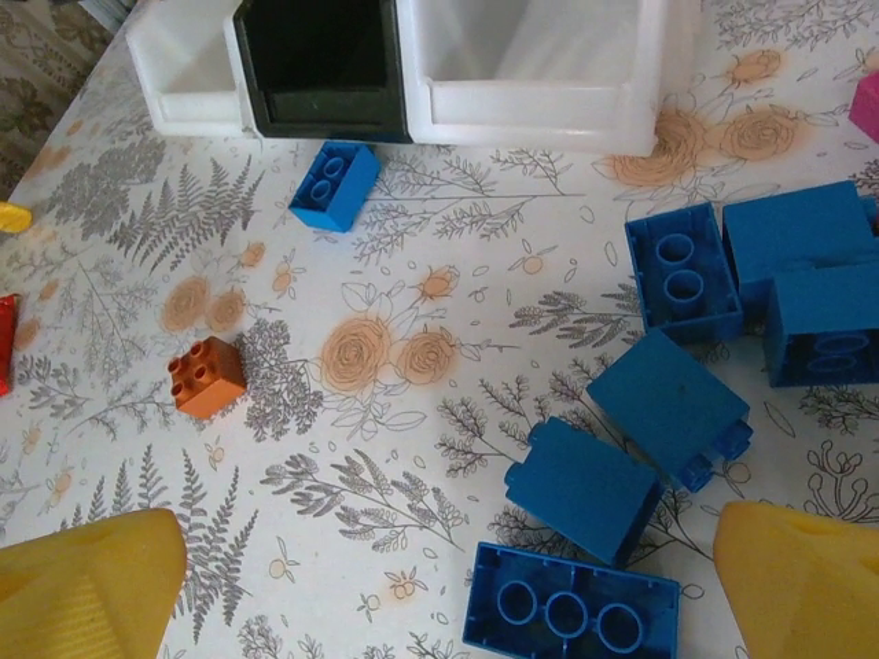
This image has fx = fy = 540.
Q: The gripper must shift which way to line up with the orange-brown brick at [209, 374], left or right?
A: Hmm, left.
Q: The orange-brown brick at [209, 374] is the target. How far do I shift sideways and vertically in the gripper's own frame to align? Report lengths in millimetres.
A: Move the gripper 120 mm to the left and 66 mm down.
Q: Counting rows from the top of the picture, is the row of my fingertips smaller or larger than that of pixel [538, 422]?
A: The row number is larger for the fingertips.
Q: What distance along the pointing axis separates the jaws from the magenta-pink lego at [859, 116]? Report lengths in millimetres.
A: About 151 mm.
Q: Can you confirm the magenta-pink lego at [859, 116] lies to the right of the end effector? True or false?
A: true
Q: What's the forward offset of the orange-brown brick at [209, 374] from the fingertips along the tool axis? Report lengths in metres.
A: That'd be 0.171 m.
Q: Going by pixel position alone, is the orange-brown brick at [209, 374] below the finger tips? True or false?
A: False.
